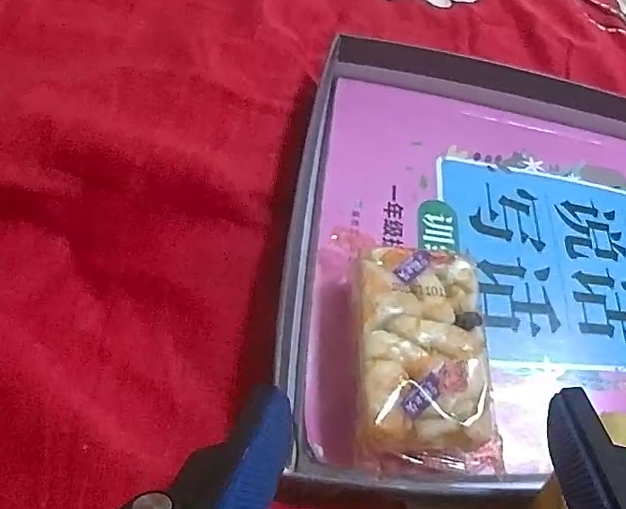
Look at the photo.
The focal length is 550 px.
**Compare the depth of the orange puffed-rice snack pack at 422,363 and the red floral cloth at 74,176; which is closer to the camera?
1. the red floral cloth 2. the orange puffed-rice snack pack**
2

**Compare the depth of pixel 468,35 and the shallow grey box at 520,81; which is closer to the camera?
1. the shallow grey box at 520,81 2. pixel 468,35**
1

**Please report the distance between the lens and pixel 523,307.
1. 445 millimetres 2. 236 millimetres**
2

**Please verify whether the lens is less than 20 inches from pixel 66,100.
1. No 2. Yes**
2

